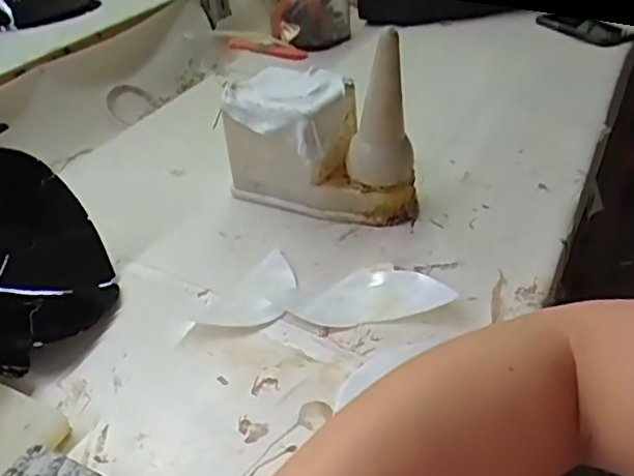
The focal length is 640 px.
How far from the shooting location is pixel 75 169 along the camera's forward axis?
854mm

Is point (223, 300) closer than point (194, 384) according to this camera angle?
No

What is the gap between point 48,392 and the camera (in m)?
0.51

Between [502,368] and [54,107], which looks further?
[54,107]

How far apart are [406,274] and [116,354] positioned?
0.27 metres

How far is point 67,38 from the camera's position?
2.886 ft

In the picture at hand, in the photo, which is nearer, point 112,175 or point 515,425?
point 515,425

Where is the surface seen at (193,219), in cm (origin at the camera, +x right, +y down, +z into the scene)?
(-13.6, -2.0, 70.0)

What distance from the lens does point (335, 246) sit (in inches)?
25.02

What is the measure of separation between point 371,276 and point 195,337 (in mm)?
169

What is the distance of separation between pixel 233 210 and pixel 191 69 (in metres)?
0.42

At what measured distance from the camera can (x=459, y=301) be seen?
1.803 ft

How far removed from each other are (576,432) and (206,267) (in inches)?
16.42

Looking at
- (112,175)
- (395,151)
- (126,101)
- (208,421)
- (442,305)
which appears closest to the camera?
(208,421)

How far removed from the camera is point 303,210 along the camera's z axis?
681 millimetres

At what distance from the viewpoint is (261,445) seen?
45.7 centimetres

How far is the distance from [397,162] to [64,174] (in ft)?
1.55

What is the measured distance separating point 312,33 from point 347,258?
0.52 metres

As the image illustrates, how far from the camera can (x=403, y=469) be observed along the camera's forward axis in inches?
9.65

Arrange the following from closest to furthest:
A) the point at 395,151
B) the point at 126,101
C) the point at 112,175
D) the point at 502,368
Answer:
the point at 502,368 → the point at 395,151 → the point at 112,175 → the point at 126,101

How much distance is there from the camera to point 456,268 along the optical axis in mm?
602

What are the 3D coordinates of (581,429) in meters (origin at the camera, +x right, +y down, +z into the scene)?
(0.113, 0.082, 0.272)

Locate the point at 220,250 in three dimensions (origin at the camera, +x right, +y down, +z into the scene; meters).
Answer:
(-0.099, 0.013, 0.651)
